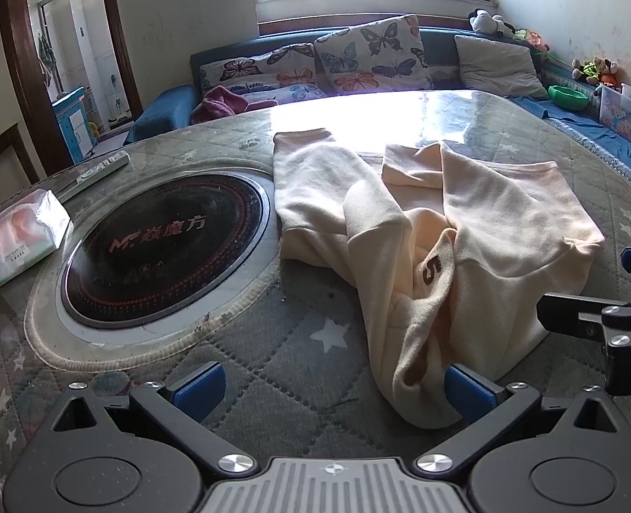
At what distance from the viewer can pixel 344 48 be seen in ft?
5.156

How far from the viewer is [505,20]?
6.685 ft

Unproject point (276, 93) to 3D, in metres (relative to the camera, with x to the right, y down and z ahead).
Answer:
(-0.200, -0.800, 1.522)

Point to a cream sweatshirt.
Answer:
[430, 235]

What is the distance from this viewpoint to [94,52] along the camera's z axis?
2918mm

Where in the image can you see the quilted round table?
[288,355]

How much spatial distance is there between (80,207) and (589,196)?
660mm

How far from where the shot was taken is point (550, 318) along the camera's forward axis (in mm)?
132

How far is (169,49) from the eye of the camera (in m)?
1.549

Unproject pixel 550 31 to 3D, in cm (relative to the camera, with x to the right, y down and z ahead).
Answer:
(166.2, -171.3, 162.2)

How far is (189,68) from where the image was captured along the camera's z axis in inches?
64.77

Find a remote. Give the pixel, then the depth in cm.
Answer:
(100, 173), 45.1 cm

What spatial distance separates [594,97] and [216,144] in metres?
2.114

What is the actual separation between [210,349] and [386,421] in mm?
117

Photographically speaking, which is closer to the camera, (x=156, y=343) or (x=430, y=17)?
(x=156, y=343)

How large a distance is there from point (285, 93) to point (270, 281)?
1518 mm

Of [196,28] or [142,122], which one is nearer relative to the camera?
[142,122]

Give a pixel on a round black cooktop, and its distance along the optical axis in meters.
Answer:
(164,249), 0.296 meters

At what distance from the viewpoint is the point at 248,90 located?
1554 mm

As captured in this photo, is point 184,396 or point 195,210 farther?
point 195,210

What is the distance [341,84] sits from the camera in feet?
5.394
